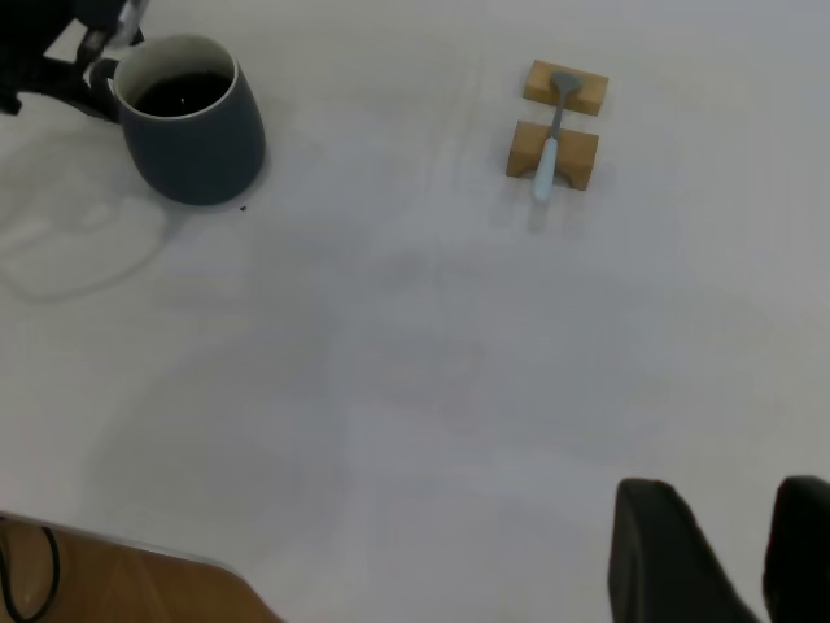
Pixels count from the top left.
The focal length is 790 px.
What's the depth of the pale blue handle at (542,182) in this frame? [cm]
53.4 cm
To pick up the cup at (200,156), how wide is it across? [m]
0.088 m
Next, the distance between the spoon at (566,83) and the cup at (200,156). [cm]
27.7 cm
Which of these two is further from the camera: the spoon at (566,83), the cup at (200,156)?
The spoon
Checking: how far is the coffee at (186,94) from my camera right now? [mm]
555 mm
